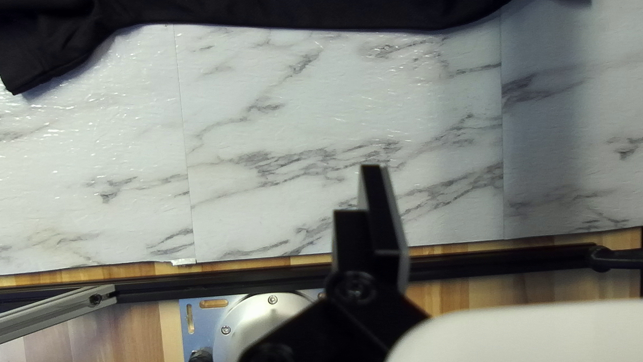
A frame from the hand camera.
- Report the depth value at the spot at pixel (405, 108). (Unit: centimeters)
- Approximately 54.6 cm.
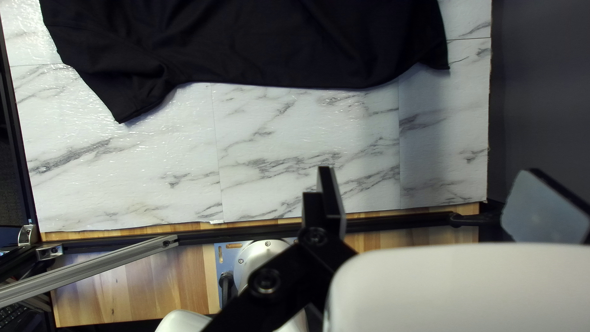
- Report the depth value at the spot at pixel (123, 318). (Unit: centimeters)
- Approximately 58.4 cm.
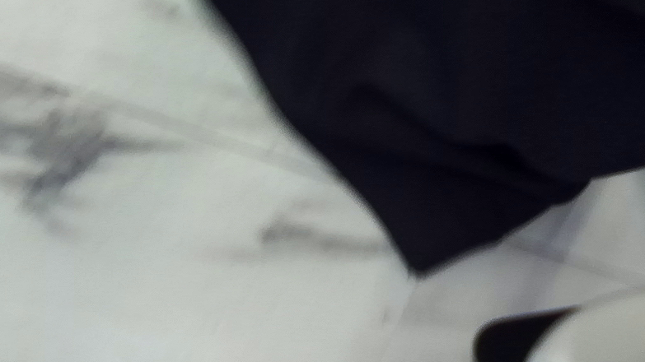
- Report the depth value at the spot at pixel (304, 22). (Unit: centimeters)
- Approximately 30.8 cm.
